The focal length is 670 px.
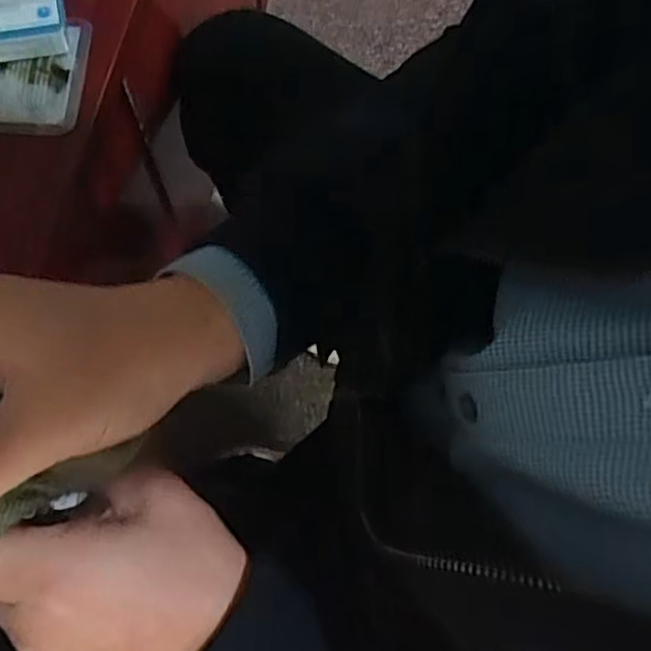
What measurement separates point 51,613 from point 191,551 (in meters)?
0.051

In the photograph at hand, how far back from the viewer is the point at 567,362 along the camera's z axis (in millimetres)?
250

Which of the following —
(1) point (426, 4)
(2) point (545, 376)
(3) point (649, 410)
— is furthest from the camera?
(1) point (426, 4)

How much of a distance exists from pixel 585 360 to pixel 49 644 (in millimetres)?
208

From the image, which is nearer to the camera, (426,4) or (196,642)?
(196,642)

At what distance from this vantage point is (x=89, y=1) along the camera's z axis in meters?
0.410

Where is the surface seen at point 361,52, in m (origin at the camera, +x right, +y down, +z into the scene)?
(0.054, -0.446, 1.063)

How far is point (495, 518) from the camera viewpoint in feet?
1.011

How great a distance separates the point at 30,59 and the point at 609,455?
37.5 cm

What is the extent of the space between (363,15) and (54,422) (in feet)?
3.521

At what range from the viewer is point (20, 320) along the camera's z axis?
219 millimetres

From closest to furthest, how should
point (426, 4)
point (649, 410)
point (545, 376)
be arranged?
point (649, 410) → point (545, 376) → point (426, 4)

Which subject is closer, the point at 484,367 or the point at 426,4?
the point at 484,367

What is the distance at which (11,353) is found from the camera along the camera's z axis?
21.5 centimetres

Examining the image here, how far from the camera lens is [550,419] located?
9.95 inches

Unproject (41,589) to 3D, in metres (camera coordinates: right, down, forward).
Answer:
(-0.095, 0.087, 0.221)

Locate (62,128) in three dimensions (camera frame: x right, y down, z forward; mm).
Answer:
(-159, -119, 378)

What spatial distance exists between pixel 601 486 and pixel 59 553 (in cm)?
18.2

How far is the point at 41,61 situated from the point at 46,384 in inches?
10.32

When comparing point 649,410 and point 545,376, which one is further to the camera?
point 545,376

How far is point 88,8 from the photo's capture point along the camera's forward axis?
410mm

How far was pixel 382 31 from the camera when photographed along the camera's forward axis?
1070 mm

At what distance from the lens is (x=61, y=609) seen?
223 mm
